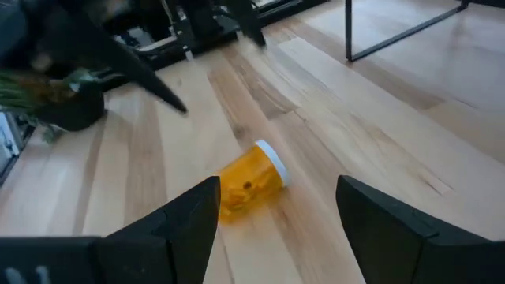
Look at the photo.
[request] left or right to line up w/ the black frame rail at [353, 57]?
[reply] Right
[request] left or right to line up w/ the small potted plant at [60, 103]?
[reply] Left
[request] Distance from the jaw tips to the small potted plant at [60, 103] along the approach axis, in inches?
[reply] Approx. 10.3 in
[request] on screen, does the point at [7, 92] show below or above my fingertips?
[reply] Above
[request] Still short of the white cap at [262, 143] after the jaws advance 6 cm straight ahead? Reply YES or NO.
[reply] YES
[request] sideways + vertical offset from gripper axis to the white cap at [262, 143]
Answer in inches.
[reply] Left by 0.2 in, down by 1.0 in
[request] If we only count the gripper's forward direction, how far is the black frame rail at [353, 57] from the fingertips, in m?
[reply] Approx. 0.273 m
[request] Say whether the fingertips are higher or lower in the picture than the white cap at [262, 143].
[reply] Lower
